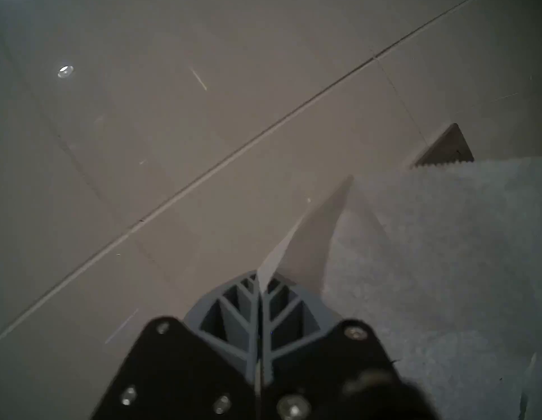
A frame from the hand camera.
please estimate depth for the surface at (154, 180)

approximately 20.2 centimeters

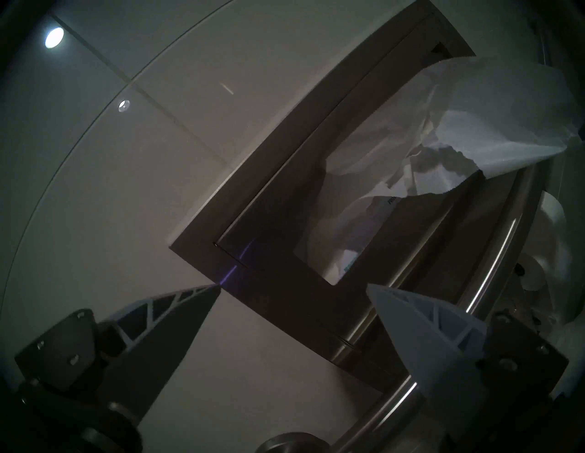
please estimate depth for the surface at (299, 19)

approximately 18.6 centimeters

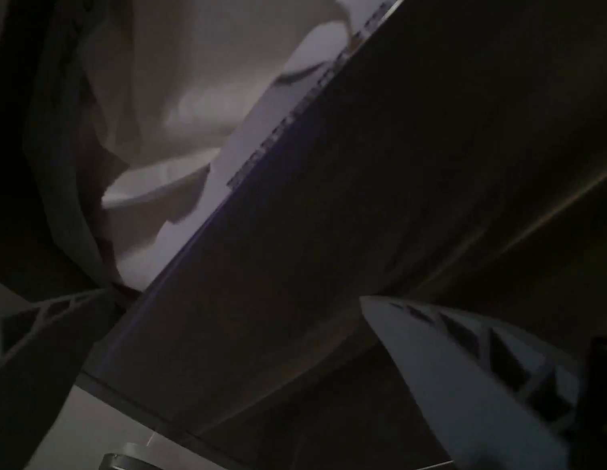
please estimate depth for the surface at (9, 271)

approximately 15.7 centimeters

